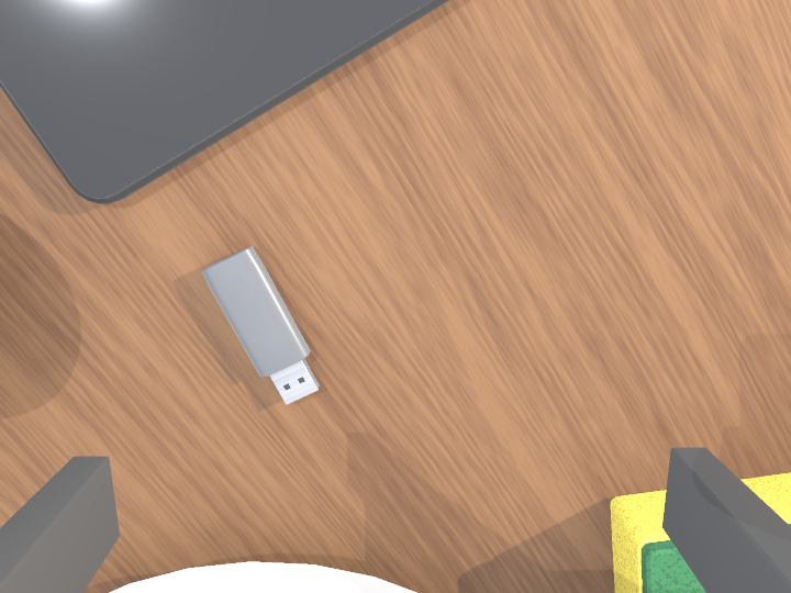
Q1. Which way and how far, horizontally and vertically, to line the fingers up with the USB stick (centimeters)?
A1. Left by 4.0 cm and up by 0.6 cm.

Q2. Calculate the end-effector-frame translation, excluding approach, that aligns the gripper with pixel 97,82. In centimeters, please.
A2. Left by 8.3 cm and up by 7.9 cm.

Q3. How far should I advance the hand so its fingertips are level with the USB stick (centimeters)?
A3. 8.8 cm.

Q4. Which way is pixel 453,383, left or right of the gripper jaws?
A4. Right.

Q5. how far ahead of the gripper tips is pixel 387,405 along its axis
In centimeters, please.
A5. 9.6 cm.

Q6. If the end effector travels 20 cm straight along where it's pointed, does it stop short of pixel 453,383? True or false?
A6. False.

